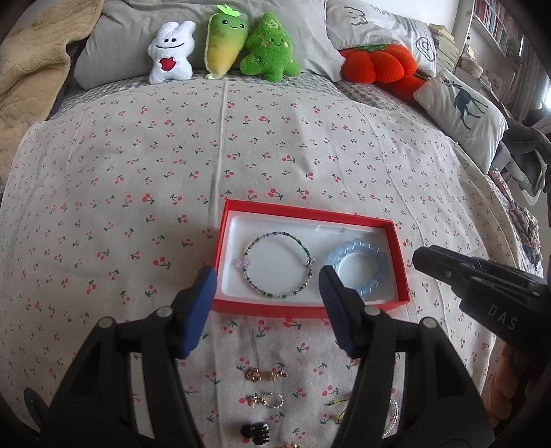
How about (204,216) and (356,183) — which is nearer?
(204,216)

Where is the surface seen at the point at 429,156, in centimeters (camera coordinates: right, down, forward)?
(37.9, -13.9, 37.0)

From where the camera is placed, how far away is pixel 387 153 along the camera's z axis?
13.95 inches

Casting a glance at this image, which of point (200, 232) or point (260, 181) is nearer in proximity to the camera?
point (200, 232)

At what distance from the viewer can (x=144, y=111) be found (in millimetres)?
290

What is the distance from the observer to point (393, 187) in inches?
12.55

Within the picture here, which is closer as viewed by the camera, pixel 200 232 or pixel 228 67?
pixel 200 232

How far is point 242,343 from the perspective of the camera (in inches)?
6.60

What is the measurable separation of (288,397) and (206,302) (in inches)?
5.59

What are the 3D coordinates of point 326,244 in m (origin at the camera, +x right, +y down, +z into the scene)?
(0.058, 0.027, 0.198)

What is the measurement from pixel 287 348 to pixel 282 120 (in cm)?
32.2

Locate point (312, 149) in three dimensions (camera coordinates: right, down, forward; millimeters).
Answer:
(70, -104, 311)

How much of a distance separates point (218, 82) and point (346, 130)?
0.266m

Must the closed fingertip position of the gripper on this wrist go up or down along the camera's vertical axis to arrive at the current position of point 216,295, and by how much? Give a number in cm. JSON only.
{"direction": "down", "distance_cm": 2.6}

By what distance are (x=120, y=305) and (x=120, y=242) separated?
0.235ft

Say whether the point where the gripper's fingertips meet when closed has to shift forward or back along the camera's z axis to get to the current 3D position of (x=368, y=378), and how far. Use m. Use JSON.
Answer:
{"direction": "back", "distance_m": 0.088}

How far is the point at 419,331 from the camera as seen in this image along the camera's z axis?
0.057m

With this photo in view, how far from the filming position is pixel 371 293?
17.2 centimetres

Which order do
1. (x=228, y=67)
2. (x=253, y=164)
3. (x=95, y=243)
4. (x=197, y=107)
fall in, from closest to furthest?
(x=95, y=243), (x=253, y=164), (x=197, y=107), (x=228, y=67)

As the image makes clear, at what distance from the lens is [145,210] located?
0.724 ft

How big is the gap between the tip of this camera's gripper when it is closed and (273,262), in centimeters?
5.3

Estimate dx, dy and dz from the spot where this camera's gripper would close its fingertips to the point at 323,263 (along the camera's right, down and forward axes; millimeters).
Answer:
(53, 8, 57)

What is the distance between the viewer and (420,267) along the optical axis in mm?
127

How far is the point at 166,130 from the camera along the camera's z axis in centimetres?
28.8

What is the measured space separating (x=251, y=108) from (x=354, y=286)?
0.307 meters

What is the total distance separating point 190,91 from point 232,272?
1.083 ft

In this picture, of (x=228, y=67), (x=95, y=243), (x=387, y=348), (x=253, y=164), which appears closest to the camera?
(x=387, y=348)
